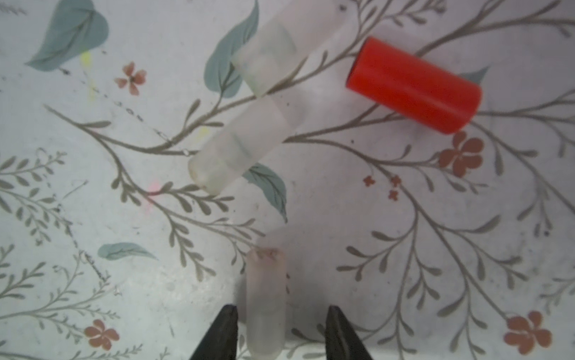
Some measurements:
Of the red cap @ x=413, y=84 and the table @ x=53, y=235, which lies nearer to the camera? Looks like the red cap.
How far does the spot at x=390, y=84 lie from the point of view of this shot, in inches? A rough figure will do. 3 in.
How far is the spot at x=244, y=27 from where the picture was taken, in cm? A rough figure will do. Looks like 8 cm.
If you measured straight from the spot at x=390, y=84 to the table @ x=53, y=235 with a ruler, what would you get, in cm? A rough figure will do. About 14 cm apart.
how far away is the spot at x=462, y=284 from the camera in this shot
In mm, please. 97 mm, roughly.
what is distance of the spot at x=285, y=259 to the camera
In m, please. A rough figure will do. I'd estimate 0.10 m.
